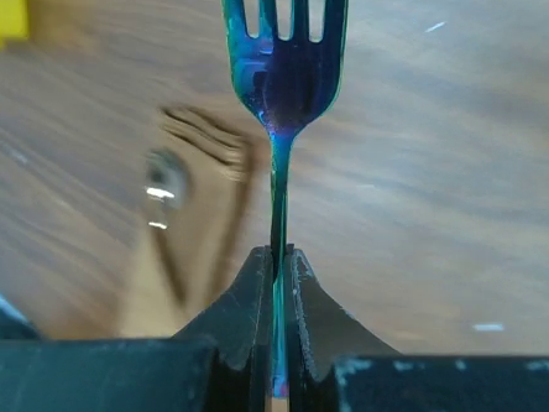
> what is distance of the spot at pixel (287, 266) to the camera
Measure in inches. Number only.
4.9
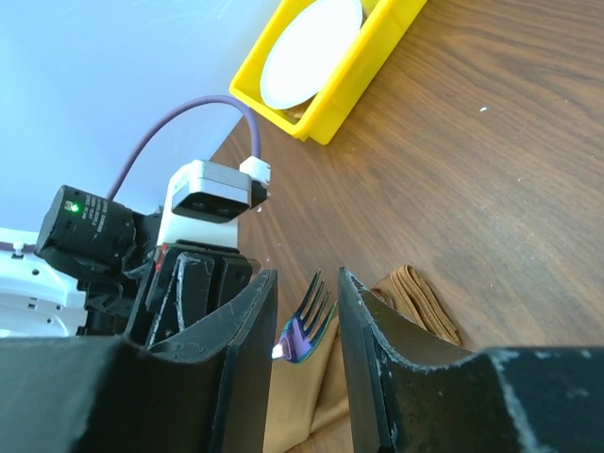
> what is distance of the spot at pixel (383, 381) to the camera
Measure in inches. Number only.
2.5
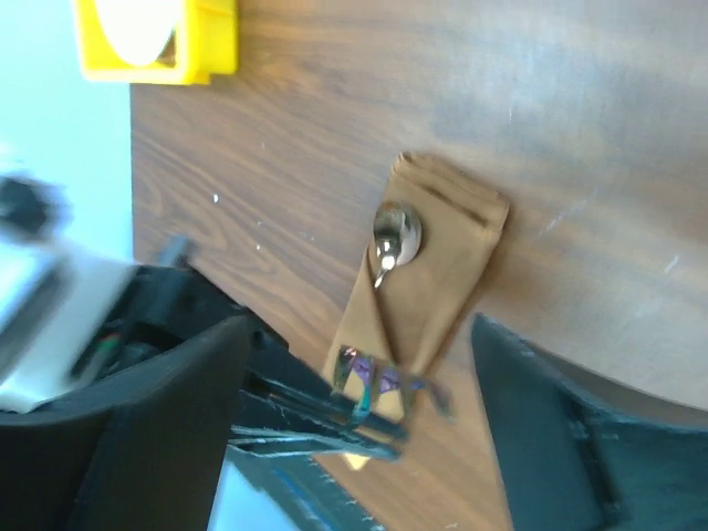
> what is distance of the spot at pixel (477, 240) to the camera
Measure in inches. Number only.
10.5
